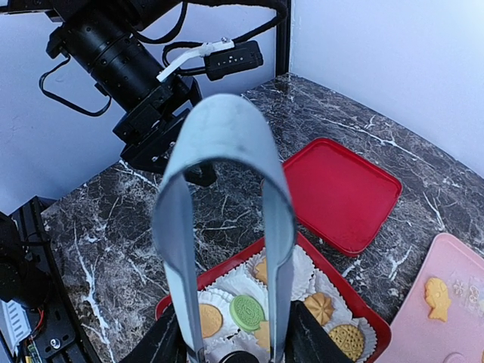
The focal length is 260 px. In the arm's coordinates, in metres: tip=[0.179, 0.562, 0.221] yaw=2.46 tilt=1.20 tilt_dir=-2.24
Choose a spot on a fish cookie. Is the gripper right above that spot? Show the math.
Fish cookie: pixel (437, 299)
Where the gripper would land: (243, 354)
Error right in the picture ≈ 0.255 m
Error up in the picture ≈ 0.028 m
Picture right, in the arm's axes = (cos(yaw), sin(yaw)) = (cos(2.46), sin(2.46)) = (-0.777, 0.630)
Picture up, in the arm's axes = (-sin(yaw), cos(yaw)) = (-0.630, -0.777)
Move = error right × picture right + error up × picture up = 0.255 × (-0.777, 0.630) + 0.028 × (-0.630, -0.777) = (-0.216, 0.139) m
New position = tip + move = (0.179, 0.562) + (-0.216, 0.139) = (-0.037, 0.701) m
Length of the move = √((-0.216)² + 0.139²) = 0.257 m
Lined up (within 0.02 m)? 0.257 ≥ 0.02, so no
